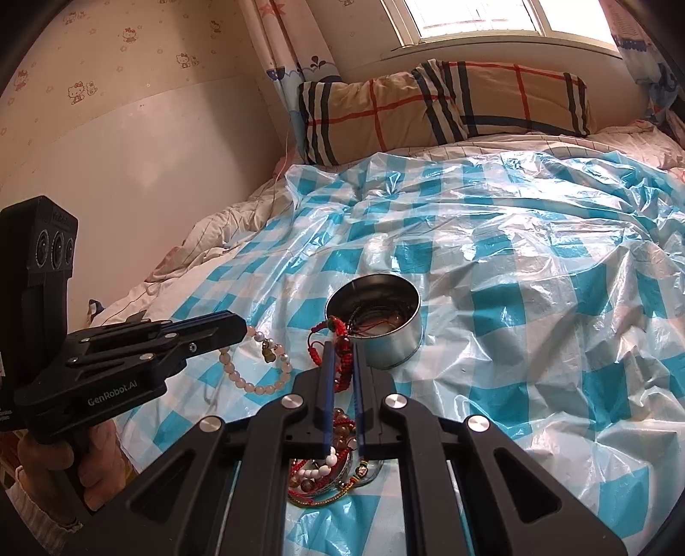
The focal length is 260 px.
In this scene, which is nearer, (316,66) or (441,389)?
(441,389)

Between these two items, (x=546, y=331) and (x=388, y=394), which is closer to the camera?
(x=388, y=394)

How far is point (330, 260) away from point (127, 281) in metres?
0.727

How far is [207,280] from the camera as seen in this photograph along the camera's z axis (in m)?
0.492

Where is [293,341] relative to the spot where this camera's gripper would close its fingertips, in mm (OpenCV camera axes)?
(-61, 28, 174)

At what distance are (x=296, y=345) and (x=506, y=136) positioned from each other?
0.829 metres

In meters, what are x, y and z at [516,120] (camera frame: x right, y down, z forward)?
(0.586, -0.566, 0.612)

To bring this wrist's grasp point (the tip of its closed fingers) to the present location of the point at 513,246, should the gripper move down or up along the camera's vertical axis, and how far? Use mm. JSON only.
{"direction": "up", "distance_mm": 87}

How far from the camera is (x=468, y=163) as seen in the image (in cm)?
61.0

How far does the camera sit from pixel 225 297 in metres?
0.431

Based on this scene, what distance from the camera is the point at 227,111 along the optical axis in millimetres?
922

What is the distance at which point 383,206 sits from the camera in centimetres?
55.5

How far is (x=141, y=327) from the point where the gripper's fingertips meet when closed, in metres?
0.131

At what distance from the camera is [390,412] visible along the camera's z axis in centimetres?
7.4

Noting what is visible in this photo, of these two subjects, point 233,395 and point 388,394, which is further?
point 233,395

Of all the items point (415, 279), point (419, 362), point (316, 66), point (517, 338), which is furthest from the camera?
point (316, 66)

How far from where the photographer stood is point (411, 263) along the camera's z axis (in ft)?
1.159

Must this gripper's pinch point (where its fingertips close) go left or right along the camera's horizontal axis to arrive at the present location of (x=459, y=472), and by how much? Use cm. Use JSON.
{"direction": "right", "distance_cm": 3.4}

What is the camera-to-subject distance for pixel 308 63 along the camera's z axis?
0.821 meters

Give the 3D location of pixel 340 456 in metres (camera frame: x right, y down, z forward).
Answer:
(-0.003, 0.127, 0.168)

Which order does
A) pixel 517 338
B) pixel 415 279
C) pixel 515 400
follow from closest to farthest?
1. pixel 515 400
2. pixel 517 338
3. pixel 415 279

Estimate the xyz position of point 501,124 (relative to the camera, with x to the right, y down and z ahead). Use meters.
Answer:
(0.539, -0.555, 0.650)

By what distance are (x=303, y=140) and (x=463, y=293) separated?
0.986m

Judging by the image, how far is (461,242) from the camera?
13.14 inches

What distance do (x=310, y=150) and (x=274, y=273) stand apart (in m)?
0.749

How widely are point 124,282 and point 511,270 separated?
0.982 metres

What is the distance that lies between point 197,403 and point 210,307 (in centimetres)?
19.4
